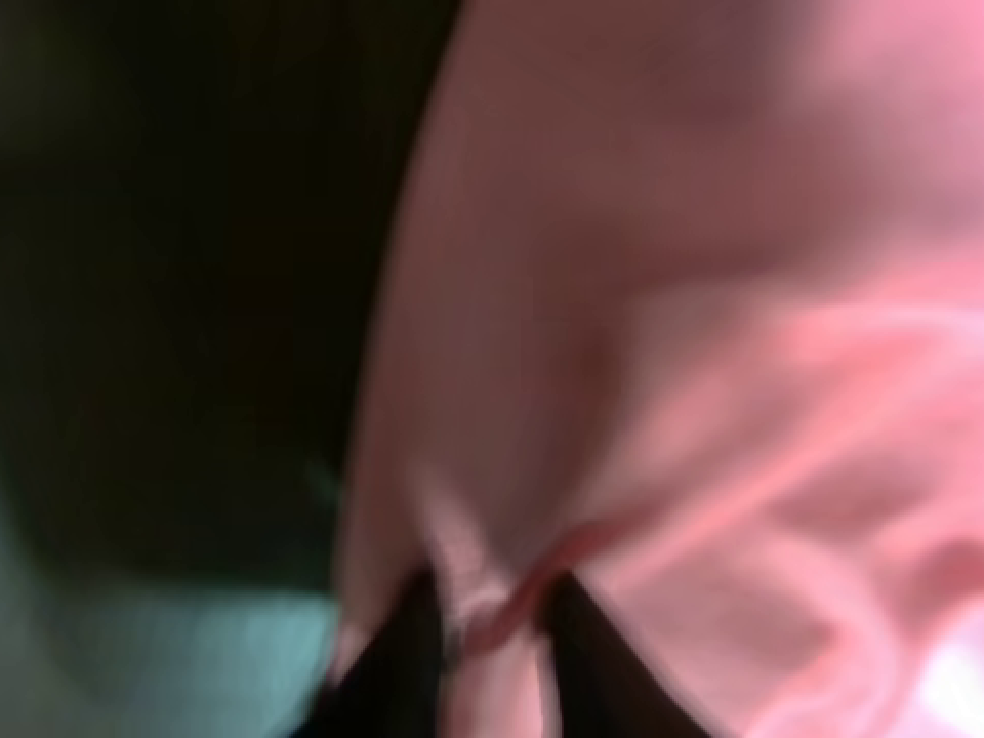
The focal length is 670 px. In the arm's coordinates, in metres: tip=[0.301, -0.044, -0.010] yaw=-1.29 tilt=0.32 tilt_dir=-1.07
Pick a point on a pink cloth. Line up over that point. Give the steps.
Pink cloth: at (757, 378)
Going straight down, the gripper lands at: (485, 598)
Gap right in the picture ≈ 0.045 m
Gap up in the picture ≈ 0.027 m
Picture right, in the arm's axes = (cos(yaw), sin(yaw)) = (cos(-1.29), sin(-1.29)) = (0.277, -0.961)
Picture up, in the arm's axes = (-sin(yaw), cos(yaw)) = (0.961, 0.277)
Move = gap right * picture right + gap up * picture up = 0.045 * (0.277, -0.961) + 0.027 * (0.961, 0.277) = (0.038, -0.036) m
Goal = tip + move = (0.301, -0.044) + (0.038, -0.036) = (0.339, -0.080) m
Distance to move = sqrt(0.038^2 + (-0.036)^2) = 0.052 m
Lined up to begin with (within 0.02 m)? 0.052 >= 0.02, so no
